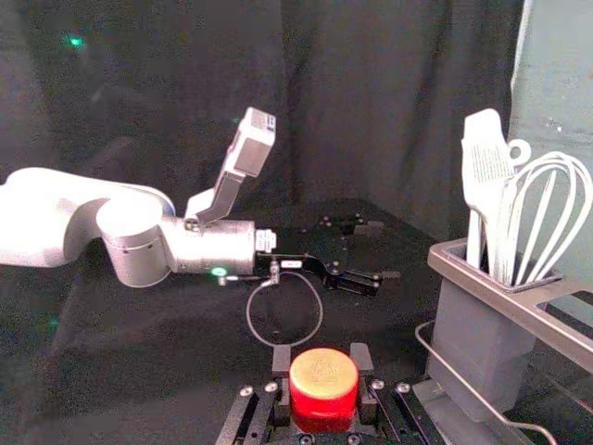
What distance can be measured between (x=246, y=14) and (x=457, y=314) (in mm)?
616

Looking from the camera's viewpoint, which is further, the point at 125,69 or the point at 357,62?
the point at 357,62

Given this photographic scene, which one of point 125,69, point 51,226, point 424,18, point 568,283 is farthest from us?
point 424,18

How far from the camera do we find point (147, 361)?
15.33 inches

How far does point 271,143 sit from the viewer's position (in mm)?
281

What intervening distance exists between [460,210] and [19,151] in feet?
3.045

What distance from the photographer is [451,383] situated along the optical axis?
290mm

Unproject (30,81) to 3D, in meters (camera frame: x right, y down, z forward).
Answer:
(-0.450, -0.241, 0.612)

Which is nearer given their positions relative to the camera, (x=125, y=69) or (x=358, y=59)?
(x=125, y=69)

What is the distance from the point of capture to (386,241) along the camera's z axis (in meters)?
0.667

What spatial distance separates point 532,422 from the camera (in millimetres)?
327

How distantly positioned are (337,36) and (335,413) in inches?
29.10

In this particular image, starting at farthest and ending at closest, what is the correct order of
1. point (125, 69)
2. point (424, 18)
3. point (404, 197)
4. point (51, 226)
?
point (404, 197) → point (424, 18) → point (125, 69) → point (51, 226)

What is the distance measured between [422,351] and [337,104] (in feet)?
1.799

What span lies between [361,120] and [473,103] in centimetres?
24.5

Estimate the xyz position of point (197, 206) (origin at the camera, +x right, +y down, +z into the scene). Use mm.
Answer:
(-92, -16, 342)

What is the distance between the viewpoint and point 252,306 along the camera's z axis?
0.476 m

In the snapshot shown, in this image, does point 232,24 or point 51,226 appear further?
point 232,24

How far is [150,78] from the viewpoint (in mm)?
652

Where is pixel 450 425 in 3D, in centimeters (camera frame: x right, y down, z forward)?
(13.4, 17.4, 31.2)

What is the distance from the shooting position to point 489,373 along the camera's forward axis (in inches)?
10.05

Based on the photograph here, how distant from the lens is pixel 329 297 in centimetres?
50.1

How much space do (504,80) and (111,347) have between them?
0.856 meters
